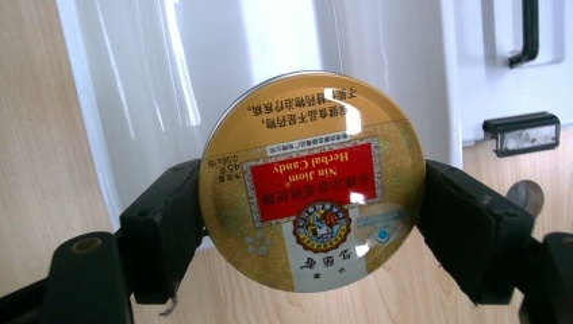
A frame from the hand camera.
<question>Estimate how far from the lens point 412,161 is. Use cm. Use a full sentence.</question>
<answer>The photo places point 412,161 at a depth of 8.8 cm.</answer>
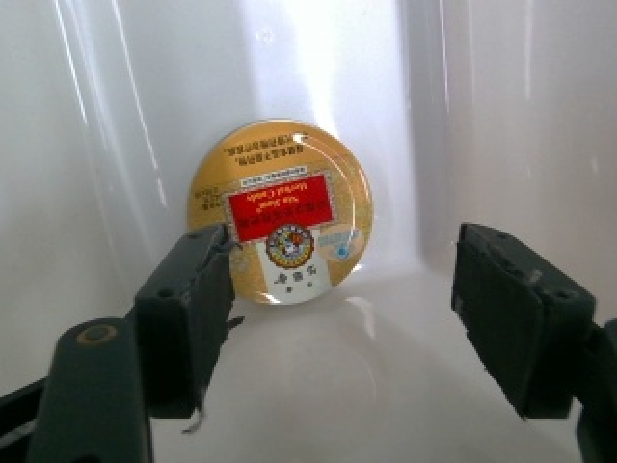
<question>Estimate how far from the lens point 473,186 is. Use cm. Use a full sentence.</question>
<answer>The photo places point 473,186 at a depth of 19.0 cm.</answer>
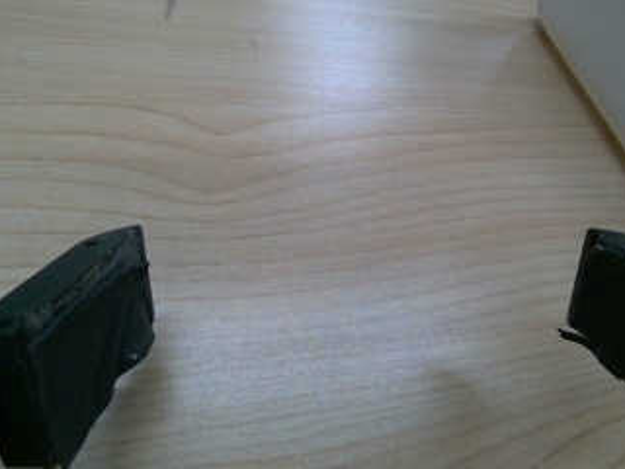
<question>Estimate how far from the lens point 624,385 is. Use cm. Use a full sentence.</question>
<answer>The photo places point 624,385 at a depth of 14.1 cm.</answer>
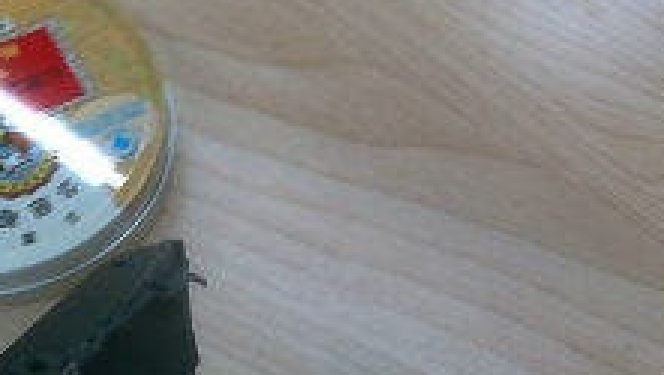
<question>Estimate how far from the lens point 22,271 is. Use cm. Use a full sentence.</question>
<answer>The photo places point 22,271 at a depth of 12.3 cm.</answer>
